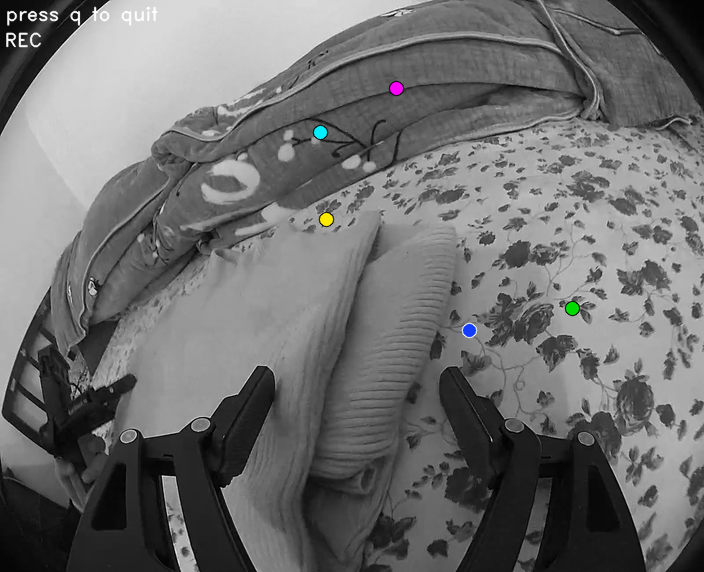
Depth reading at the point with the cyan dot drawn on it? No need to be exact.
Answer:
10 inches
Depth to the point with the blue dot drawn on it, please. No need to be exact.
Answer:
5 inches
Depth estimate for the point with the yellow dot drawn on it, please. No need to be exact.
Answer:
11 inches
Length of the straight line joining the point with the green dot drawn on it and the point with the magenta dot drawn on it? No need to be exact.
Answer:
10 inches
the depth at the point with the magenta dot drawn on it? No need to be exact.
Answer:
8 inches
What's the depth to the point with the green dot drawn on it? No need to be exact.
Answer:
4 inches
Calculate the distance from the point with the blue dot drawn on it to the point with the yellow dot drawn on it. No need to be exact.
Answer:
8 inches
